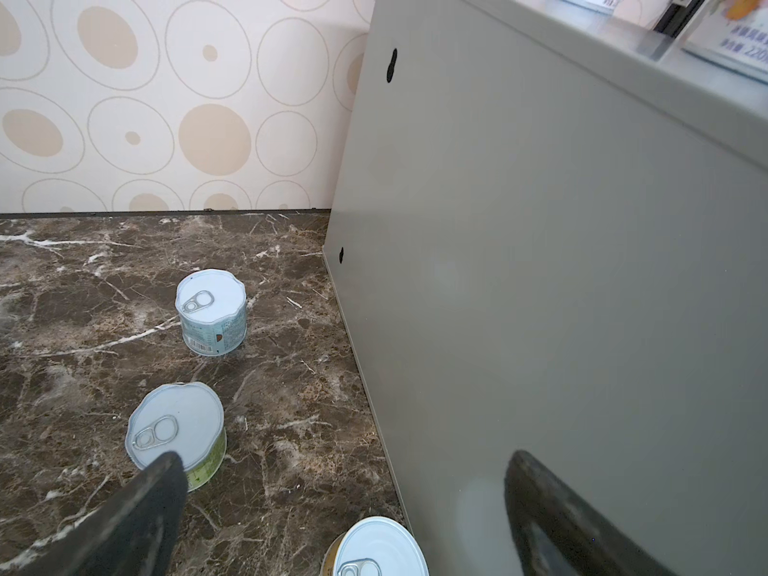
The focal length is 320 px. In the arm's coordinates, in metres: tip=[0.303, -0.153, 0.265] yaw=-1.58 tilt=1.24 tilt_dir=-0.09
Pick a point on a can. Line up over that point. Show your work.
Can: pixel (211, 291)
Where the gripper would land: (276, 570)
Error right in the picture ≈ -0.107 m
Error up in the picture ≈ 0.225 m
Picture right, in the arm's axes = (cos(yaw), sin(yaw)) = (cos(-1.58), sin(-1.58)) = (-0.009, -1.000)
Picture up, in the arm's axes = (-sin(yaw), cos(yaw)) = (1.000, -0.009)
Move = error right · picture right + error up · picture up = -0.107 · (-0.009, -1.000) + 0.225 · (1.000, -0.009) = (0.226, 0.105) m
Target = tip + move = (0.303, -0.153) + (0.226, 0.105) = (0.529, -0.048) m
Length of the move = √(0.226² + 0.105²) = 0.249 m
Lined up already (within 0.02 m)? 0.249 ≥ 0.02, so no
